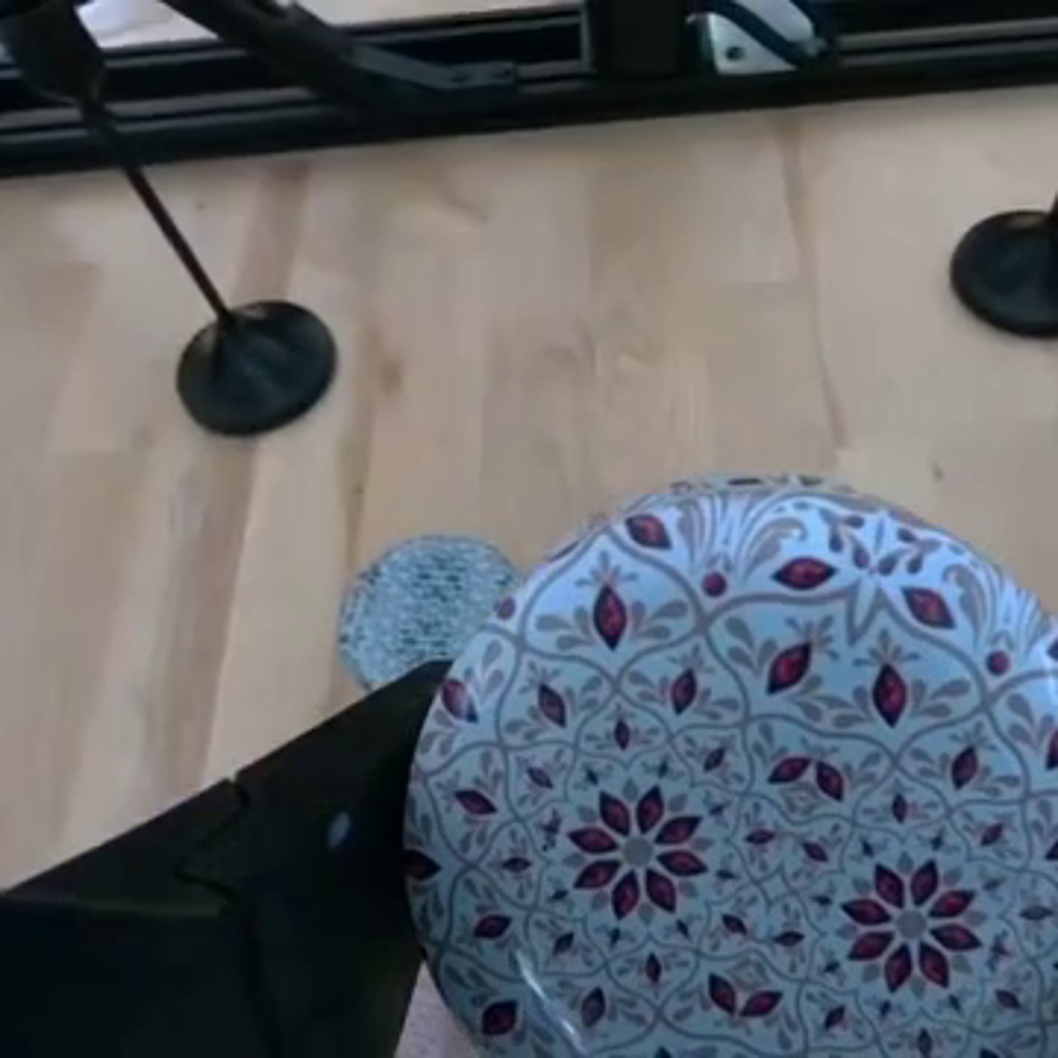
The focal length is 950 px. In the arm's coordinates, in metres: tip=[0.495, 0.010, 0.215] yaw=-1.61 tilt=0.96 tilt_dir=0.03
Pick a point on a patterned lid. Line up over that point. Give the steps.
Patterned lid: at (774, 797)
Where the gripper would land: (735, 692)
Gap right in the image: about 0.003 m
Gap up in the image: about -0.022 m
Image right, in the arm's axes = (cos(yaw), sin(yaw)) = (cos(-1.61), sin(-1.61)) = (-0.039, -0.999)
Image up, in the arm's axes = (-sin(yaw), cos(yaw)) = (0.999, -0.039)
Move = gap right * image right + gap up * image up = 0.003 * (-0.039, -0.999) + (-0.022) * (0.999, -0.039) = (-0.022, -0.002) m
Goal = tip + move = (0.495, 0.010) + (-0.022, -0.002) = (0.473, 0.008) m
Length of the move = sqrt((-0.022)^2 + (-0.002)^2) = 0.022 m
Lined up to begin with (within 0.02 m)? 0.022 >= 0.02, so no
